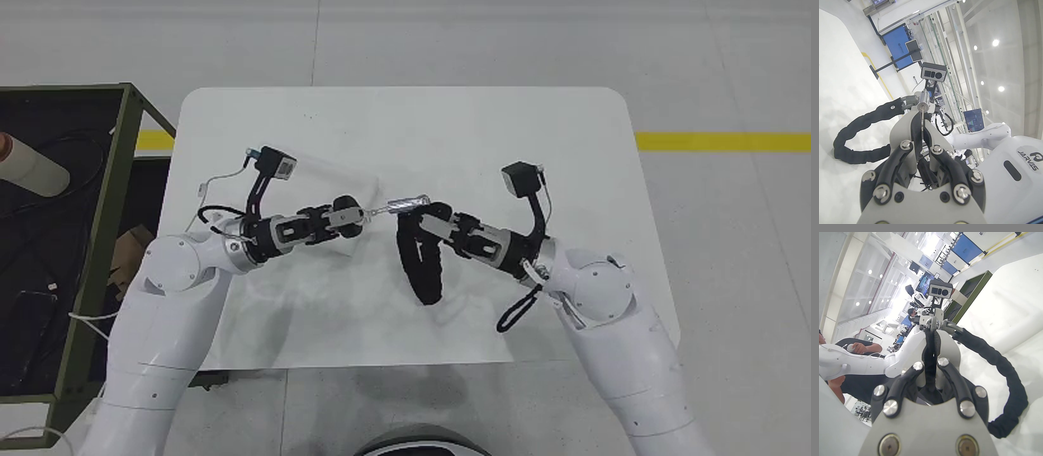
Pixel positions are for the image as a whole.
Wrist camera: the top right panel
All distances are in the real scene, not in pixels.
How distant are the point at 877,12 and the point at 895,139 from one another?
5065 millimetres

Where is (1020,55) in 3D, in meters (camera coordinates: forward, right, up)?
(3.745, 2.957, 1.876)

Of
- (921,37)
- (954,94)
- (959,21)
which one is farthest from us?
(954,94)

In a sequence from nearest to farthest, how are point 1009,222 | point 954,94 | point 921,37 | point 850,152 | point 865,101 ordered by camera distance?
point 850,152 < point 1009,222 < point 865,101 < point 921,37 < point 954,94

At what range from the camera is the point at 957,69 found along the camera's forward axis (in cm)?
585.2

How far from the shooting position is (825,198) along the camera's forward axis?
15.8 centimetres

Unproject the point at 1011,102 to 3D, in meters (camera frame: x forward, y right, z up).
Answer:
(4.787, 3.394, 0.415)

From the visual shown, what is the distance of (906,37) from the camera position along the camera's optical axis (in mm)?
4009

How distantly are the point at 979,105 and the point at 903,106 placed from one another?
6.226 metres

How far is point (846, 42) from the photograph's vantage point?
1.494 ft

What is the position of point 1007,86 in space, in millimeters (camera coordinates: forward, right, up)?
(4599, 3090, 1050)

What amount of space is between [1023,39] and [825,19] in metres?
4.954

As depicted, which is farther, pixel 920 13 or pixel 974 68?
pixel 974 68

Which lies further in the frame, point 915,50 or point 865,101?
point 915,50

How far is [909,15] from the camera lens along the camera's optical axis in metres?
3.592

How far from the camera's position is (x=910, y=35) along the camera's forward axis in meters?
4.068

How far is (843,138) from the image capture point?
20.2 centimetres

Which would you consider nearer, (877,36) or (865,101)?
(865,101)

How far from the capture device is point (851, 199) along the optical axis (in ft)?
0.672

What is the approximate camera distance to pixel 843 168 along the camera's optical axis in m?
0.219

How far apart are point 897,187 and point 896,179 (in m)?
0.010

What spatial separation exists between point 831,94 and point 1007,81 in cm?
549.9

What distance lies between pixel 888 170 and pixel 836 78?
396 millimetres
